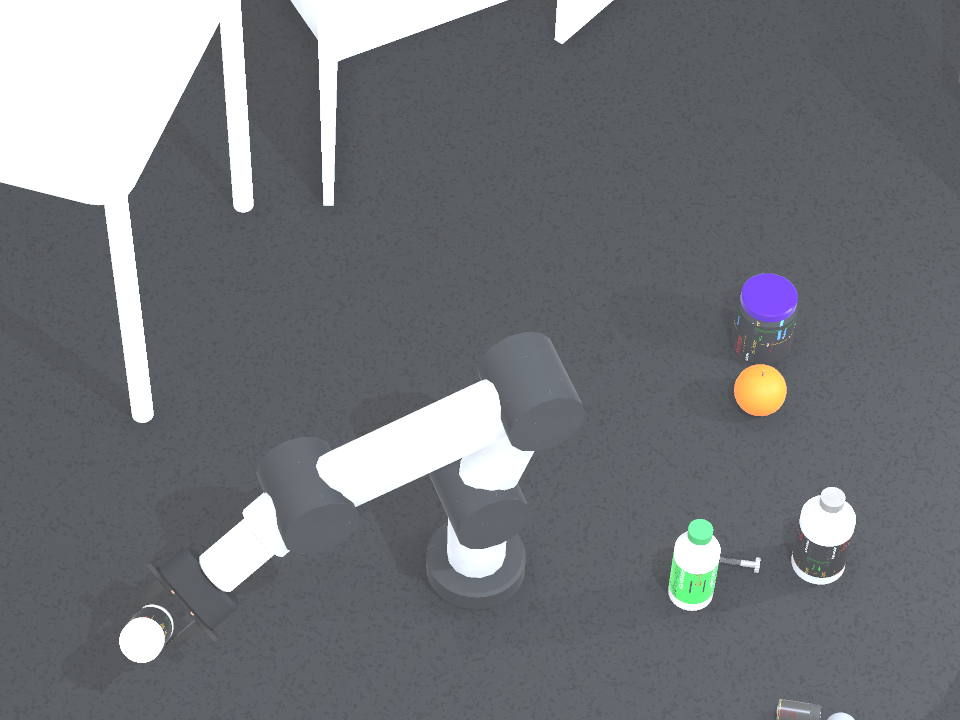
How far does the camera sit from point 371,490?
9.906ft

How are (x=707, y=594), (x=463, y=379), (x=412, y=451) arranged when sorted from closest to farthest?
(x=412, y=451) → (x=707, y=594) → (x=463, y=379)

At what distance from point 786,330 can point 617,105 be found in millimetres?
511

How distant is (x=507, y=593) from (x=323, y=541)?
28.3cm

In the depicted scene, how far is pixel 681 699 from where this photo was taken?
3.152m

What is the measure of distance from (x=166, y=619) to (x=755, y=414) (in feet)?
2.700

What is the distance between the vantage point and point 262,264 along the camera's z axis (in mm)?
3556

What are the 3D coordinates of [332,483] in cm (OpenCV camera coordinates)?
(-17.0, 14.2, 301.5)

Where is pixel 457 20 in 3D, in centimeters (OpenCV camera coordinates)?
(-3.3, -49.9, 385.3)

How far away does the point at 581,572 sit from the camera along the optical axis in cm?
326.1

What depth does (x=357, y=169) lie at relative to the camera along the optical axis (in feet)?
12.030

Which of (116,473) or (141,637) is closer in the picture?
(141,637)

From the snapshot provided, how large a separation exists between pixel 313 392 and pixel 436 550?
31.6 cm

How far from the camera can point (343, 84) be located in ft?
12.359

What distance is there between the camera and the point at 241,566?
3049mm

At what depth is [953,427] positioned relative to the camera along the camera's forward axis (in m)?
3.415

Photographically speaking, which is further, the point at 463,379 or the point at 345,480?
the point at 463,379
